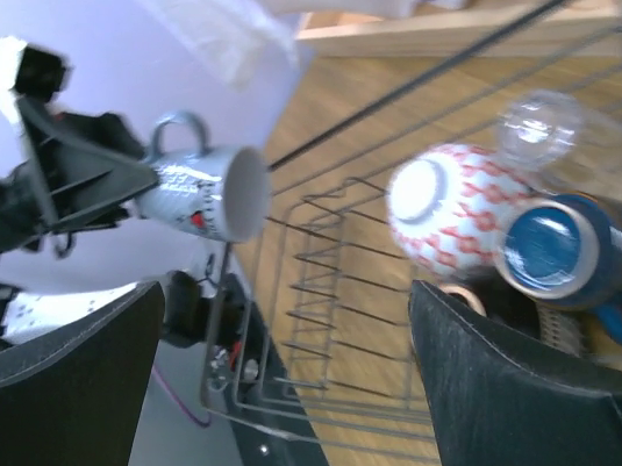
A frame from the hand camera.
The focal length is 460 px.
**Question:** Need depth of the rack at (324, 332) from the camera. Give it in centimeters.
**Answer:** approximately 51.1cm

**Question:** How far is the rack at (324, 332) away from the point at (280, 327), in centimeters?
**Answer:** approximately 9.2cm

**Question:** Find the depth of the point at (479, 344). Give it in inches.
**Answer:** approximately 3.6in

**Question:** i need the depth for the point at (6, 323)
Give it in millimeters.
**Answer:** approximately 590mm

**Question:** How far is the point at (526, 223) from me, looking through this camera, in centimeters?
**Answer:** approximately 24.3cm

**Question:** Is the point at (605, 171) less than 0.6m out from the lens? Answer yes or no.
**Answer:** yes

